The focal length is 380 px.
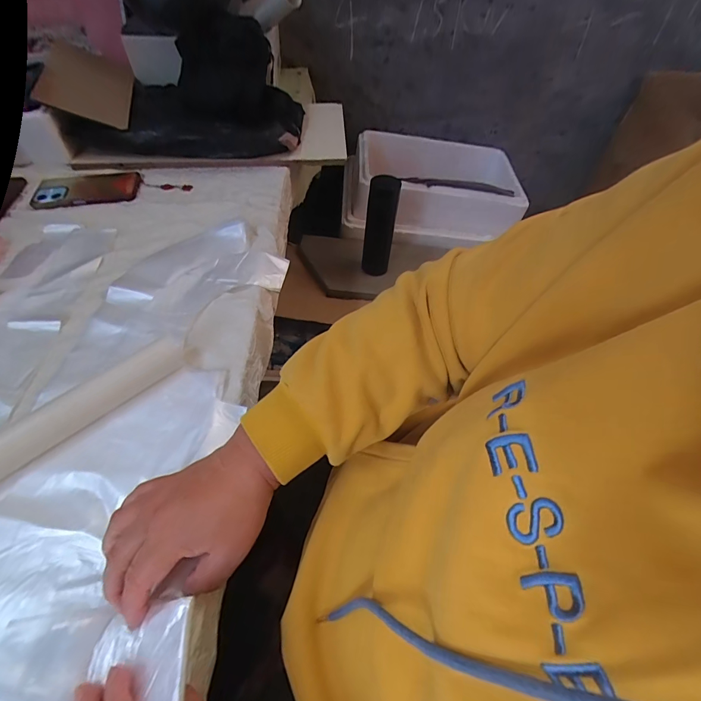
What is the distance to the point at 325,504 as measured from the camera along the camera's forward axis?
1.213ft

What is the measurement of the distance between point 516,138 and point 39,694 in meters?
1.28

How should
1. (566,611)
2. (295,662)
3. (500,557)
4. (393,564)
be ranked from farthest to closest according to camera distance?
1. (295,662)
2. (393,564)
3. (500,557)
4. (566,611)

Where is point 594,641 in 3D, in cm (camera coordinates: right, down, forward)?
(8.9, 10.6, 13.8)

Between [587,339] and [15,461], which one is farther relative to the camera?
[15,461]

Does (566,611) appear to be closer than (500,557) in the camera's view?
Yes

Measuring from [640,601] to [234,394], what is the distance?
1.201ft

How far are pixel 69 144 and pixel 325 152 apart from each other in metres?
0.50

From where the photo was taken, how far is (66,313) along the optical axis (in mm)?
473

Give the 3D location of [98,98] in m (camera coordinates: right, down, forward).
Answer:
(-0.472, -0.472, 0.706)

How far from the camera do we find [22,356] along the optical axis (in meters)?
0.43

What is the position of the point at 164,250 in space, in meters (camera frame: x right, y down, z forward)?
(-0.267, -0.143, 0.541)

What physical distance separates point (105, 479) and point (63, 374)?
14.5 cm

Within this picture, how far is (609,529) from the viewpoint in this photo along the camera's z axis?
0.508 ft

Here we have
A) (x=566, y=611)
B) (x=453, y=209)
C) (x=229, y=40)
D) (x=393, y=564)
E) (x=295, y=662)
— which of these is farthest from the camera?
(x=453, y=209)

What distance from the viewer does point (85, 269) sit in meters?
0.51

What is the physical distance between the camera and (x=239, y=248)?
20.98 inches

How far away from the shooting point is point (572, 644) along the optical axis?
0.14m

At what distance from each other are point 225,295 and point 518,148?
948mm

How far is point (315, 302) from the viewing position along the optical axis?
82.4 cm

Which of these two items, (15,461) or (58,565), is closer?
(58,565)

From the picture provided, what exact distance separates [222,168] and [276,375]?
1.468 ft

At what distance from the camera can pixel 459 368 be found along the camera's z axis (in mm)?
310
